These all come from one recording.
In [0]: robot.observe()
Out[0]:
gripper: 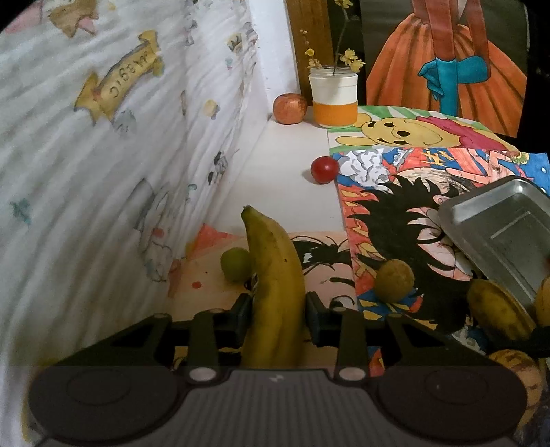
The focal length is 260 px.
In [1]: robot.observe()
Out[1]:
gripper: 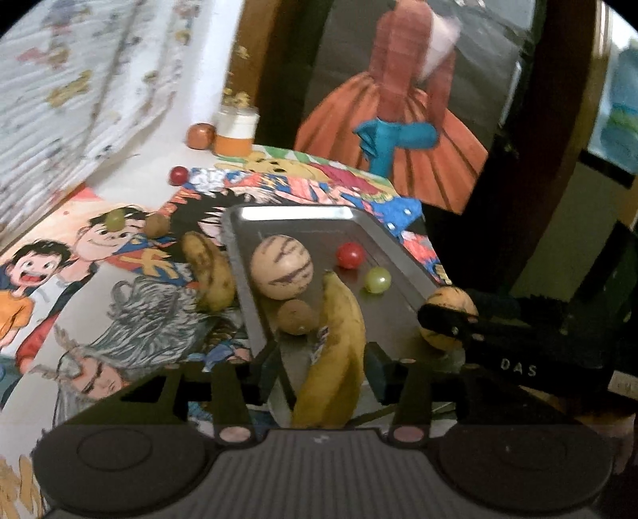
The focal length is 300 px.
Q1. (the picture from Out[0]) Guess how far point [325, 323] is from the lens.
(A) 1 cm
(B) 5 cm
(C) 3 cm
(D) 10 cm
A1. (D) 10 cm

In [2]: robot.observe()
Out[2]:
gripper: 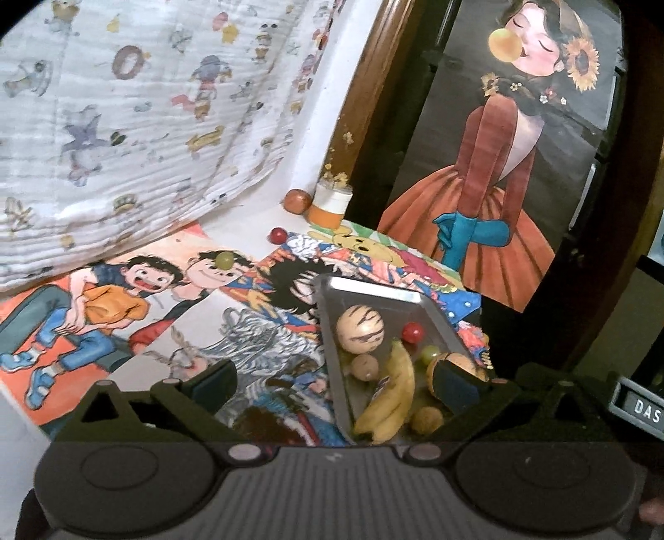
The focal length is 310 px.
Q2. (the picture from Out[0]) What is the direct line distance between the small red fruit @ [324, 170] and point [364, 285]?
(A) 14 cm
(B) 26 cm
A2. (A) 14 cm

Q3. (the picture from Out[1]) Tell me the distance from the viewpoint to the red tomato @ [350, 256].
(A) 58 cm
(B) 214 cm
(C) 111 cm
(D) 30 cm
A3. (D) 30 cm

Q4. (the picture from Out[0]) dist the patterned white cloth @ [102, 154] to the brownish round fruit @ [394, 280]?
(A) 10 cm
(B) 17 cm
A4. (B) 17 cm

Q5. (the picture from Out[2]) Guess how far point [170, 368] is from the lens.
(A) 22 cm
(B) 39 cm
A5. (A) 22 cm

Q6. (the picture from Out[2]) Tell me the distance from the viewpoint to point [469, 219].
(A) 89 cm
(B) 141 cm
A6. (A) 89 cm

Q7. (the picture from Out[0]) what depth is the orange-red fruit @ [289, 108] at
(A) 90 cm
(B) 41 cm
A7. (B) 41 cm

